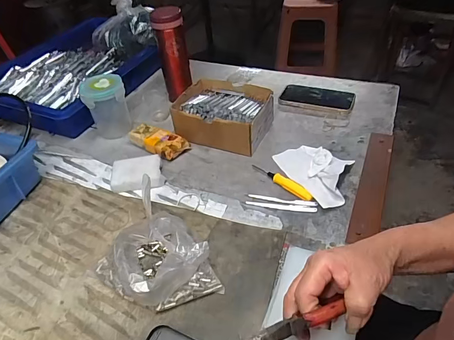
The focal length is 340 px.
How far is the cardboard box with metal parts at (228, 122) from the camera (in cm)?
63.9
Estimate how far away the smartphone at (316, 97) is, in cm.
70.3
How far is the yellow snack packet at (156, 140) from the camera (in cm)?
62.4
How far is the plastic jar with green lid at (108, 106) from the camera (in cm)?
65.2
